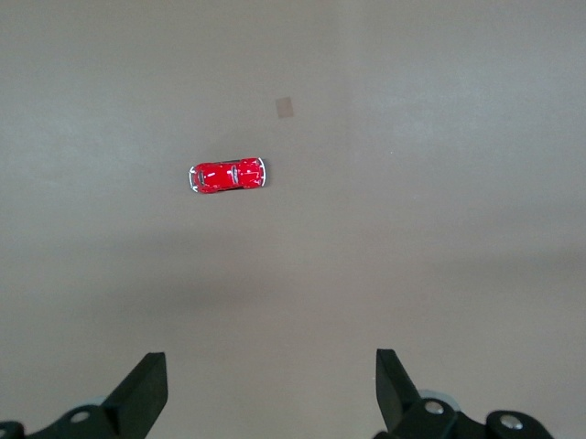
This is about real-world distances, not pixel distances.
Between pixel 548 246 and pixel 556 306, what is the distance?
10.3 cm

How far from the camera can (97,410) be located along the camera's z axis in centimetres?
10.7

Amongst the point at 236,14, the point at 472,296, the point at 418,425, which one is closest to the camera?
the point at 418,425

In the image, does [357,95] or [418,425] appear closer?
[418,425]

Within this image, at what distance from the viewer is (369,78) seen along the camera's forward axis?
52.4 cm

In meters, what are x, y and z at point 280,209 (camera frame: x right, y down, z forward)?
(-0.024, -0.021, 0.559)

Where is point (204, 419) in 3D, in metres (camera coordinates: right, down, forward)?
(-0.160, 0.343, 0.617)

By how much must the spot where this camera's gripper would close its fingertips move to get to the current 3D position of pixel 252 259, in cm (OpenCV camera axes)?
(-6.0, -0.5, 40.7)

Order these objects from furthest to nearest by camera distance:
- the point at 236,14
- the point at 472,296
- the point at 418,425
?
the point at 472,296 > the point at 236,14 > the point at 418,425

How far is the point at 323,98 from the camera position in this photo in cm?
53.1

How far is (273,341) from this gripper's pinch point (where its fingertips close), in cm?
45.0

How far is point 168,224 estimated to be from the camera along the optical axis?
1.857 feet

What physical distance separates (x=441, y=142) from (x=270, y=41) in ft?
0.973

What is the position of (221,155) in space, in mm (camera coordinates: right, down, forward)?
(-115, -105, 548)

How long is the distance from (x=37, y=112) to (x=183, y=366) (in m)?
0.469

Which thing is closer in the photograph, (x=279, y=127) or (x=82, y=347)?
(x=279, y=127)

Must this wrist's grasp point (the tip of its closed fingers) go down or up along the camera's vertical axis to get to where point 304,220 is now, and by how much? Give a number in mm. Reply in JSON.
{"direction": "up", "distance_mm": 66}

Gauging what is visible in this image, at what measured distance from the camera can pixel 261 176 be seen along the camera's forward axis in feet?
1.770

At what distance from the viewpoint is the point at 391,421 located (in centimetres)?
12.0

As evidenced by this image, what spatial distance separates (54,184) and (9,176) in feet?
0.236

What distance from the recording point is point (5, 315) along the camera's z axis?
1.954 feet

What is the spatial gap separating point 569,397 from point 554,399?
25 millimetres

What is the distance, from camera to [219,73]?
0.529m

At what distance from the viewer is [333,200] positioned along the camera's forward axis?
55.4 cm

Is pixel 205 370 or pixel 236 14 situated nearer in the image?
pixel 236 14

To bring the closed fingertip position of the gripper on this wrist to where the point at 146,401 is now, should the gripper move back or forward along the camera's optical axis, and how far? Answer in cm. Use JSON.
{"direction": "back", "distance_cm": 3.5}

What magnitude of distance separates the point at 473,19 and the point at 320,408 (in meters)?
0.658
